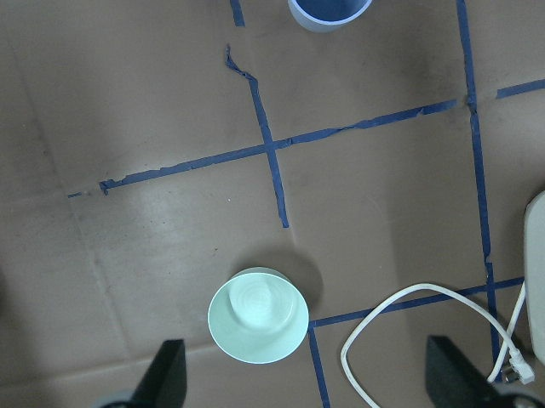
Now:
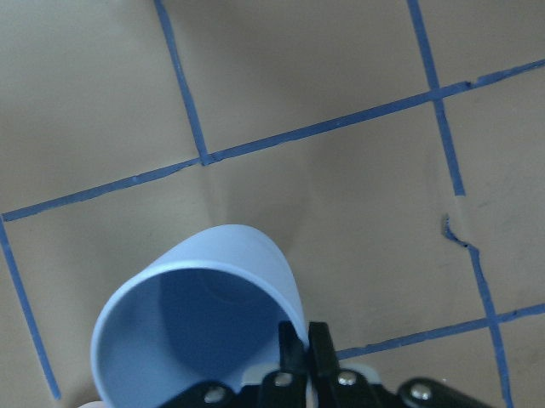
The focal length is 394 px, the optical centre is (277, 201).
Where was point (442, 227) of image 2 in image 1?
[224, 57]
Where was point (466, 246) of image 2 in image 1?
[244, 75]
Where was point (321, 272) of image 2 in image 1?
[116, 97]
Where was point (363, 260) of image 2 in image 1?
[154, 87]
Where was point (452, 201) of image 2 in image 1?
[232, 32]
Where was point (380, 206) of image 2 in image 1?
[167, 34]
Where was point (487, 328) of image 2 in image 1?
[265, 153]
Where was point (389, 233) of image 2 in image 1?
[176, 61]
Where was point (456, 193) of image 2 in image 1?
[237, 22]
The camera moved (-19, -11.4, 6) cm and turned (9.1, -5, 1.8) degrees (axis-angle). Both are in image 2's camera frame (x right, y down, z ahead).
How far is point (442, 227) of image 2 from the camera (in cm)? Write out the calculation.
Same point in image 1: (224, 57)
Lens distortion: small
With the camera's turn undone = (224, 57) rotated by (-9.1, 5, -1.8) degrees = (257, 127)
Shift in x = 257 - 442 = -185 px
Pixels from centre = 257 - 277 = -20 px
Depth = (focal length * move right - pixels from centre * move ahead) / shift = (394 * (-19) - (-20) * 6) / (-185) = (-7486 - (-120)) / (-185) = -7366 / (-185) = 39.8 cm
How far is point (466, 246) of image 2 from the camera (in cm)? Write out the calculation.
Same point in image 1: (244, 75)
Lens distortion: small
With the camera's turn undone = (244, 75) rotated by (-9.1, 5, -1.8) degrees = (276, 142)
Shift in x = 276 - 466 = -190 px
Pixels from centre = 276 - 277 = -1 px
Depth = (focal length * move right - pixels from centre * move ahead) / shift = (394 * (-19) - (-1) * 6) / (-190) = (-7486 - (-6)) / (-190) = -7480 / (-190) = 39.4 cm
